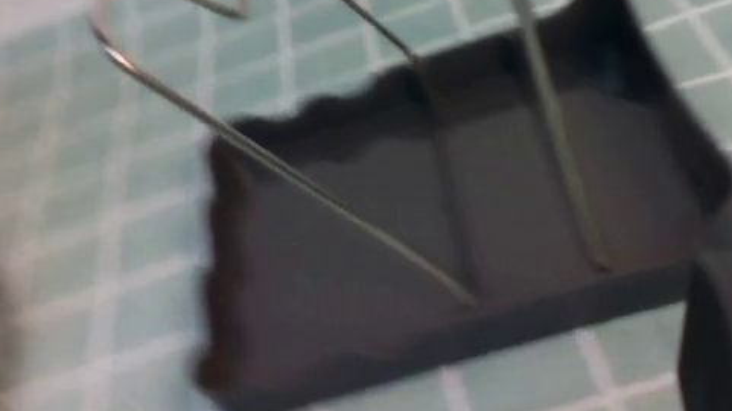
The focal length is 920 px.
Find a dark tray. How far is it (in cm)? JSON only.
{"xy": [320, 315], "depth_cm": 36.0}
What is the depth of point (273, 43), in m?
0.507
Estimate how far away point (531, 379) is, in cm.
31.1
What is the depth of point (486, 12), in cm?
46.9
